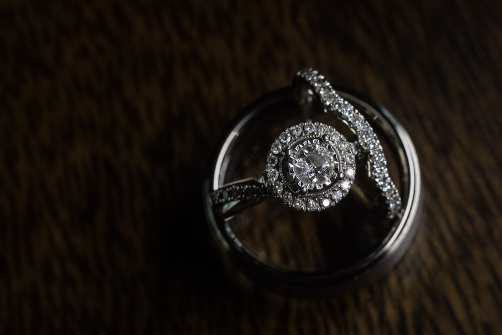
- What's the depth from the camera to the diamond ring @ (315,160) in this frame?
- 8.3 centimeters
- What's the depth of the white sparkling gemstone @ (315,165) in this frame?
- 8.2 centimeters
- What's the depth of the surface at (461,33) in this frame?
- 10.4 centimeters
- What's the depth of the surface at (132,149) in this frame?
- 10.5 centimeters
